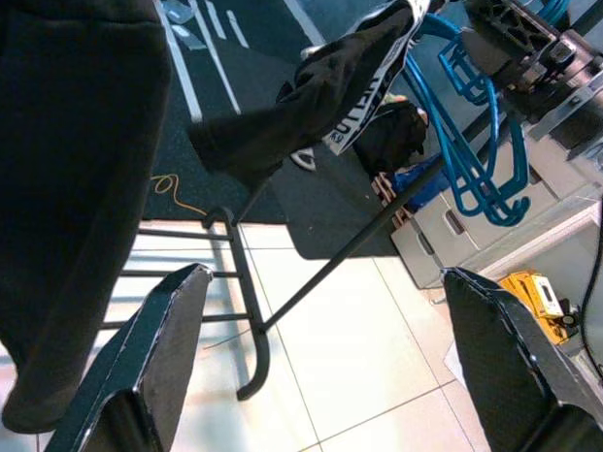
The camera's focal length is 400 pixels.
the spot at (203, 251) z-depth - 1.074 m
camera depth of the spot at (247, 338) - 0.980 m
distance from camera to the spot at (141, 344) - 0.073 m
